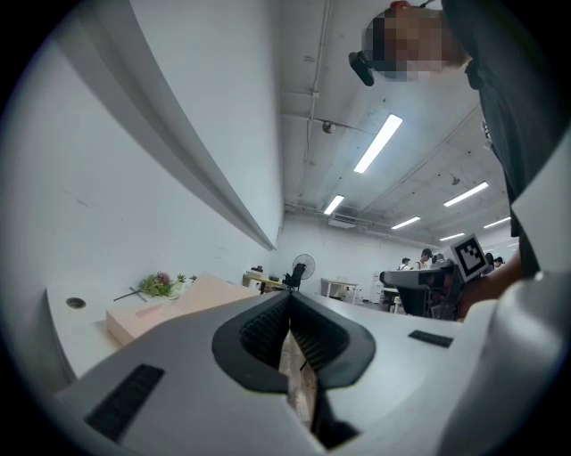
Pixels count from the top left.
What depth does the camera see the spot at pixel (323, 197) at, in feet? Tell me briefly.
About 14.0 ft from the camera.
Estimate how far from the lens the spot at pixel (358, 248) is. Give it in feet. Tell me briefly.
I'd estimate 16.2 ft.
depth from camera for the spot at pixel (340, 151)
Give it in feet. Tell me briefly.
Maybe 8.1 ft.
